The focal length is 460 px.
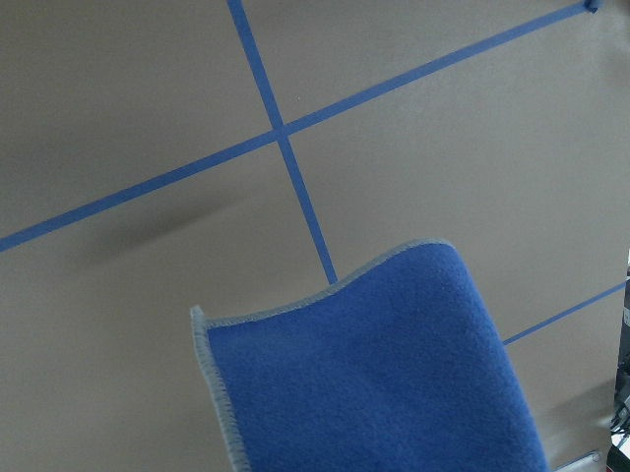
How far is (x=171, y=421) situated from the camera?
50.3 cm

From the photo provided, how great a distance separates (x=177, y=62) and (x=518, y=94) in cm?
32.4

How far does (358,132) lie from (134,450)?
418 millimetres

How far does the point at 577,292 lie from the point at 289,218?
44.2 centimetres

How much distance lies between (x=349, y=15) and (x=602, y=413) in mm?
824

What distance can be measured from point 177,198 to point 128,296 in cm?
10.6

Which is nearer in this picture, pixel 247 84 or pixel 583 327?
pixel 247 84

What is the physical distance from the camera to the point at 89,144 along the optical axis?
1.152ft

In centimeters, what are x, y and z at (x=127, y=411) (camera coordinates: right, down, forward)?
(-19.6, 18.1, 47.7)

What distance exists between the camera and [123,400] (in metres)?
0.469

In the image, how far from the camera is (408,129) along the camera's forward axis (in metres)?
0.434

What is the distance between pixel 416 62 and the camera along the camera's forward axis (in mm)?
406

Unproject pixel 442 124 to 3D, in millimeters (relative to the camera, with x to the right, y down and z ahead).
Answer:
(123, -111, 443)

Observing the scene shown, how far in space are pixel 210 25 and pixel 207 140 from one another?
87 millimetres

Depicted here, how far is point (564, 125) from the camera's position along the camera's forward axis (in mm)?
490

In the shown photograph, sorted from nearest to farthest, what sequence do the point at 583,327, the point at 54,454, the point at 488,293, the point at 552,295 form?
1. the point at 54,454
2. the point at 488,293
3. the point at 552,295
4. the point at 583,327

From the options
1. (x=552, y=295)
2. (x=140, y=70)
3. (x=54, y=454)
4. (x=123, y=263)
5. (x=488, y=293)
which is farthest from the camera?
(x=552, y=295)

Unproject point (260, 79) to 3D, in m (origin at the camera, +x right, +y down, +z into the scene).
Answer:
(-0.045, -0.129, 0.371)

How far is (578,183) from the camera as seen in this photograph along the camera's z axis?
536mm

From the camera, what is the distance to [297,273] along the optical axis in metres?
0.469

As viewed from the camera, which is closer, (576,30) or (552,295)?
(576,30)

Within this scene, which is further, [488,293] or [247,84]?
[488,293]

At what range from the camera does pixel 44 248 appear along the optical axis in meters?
0.375
